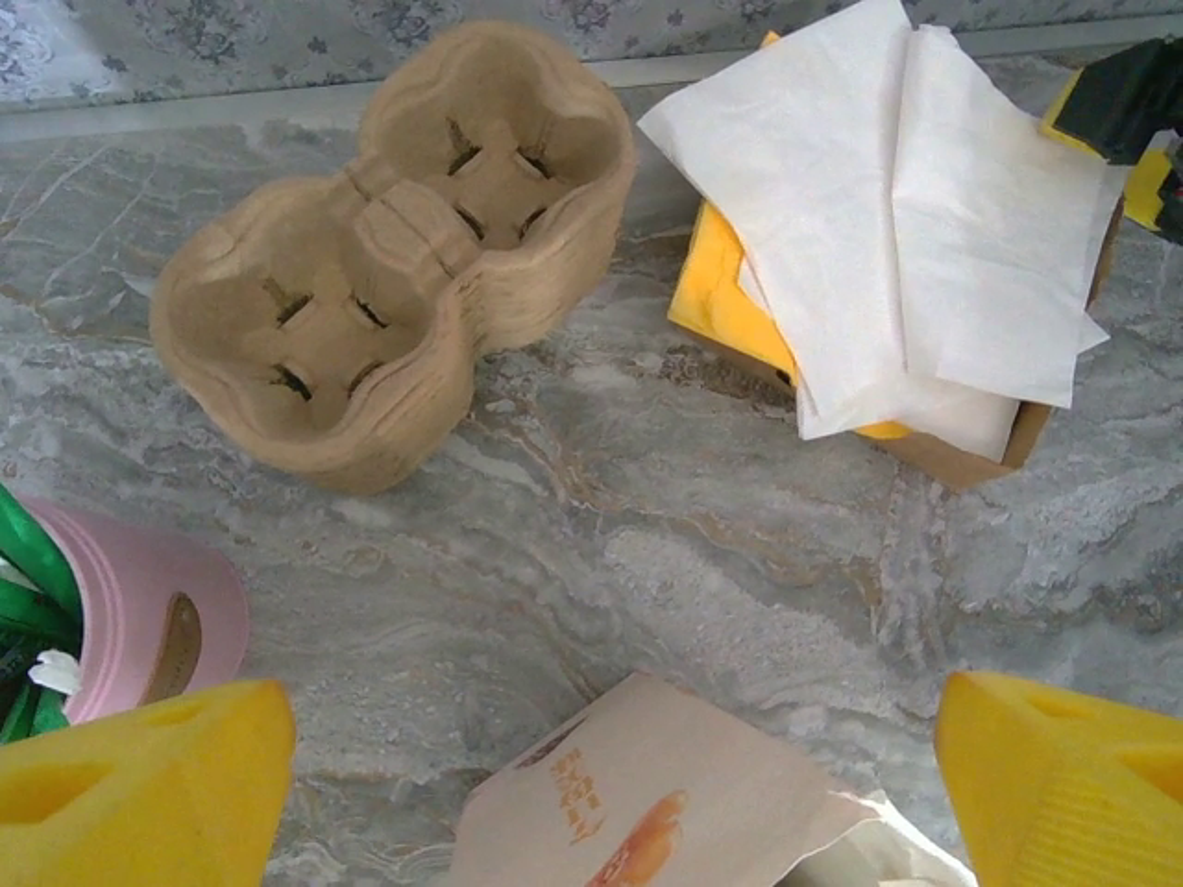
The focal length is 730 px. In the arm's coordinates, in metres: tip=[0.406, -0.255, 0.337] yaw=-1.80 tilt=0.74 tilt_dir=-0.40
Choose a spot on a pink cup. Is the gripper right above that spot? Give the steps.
Pink cup: pixel (158, 599)
Where the gripper would land: (522, 666)
Offset right in the image ~ -0.146 m
Offset up in the image ~ 0.027 m
Image right, in the arm's axes = (cos(yaw), sin(yaw)) = (cos(-1.80), sin(-1.80)) = (-0.227, -0.974)
Image up, in the arm's axes = (-sin(yaw), cos(yaw)) = (0.974, -0.227)
Move = offset right * image right + offset up * image up = -0.146 * (-0.227, -0.974) + 0.027 * (0.974, -0.227) = (0.059, 0.136) m
Goal = tip + move = (0.406, -0.255) + (0.059, 0.136) = (0.465, -0.119) m
Length of the move = sqrt(0.059**2 + 0.136**2) = 0.148 m
Lined up (within 0.02 m)? 0.148 >= 0.02, so no
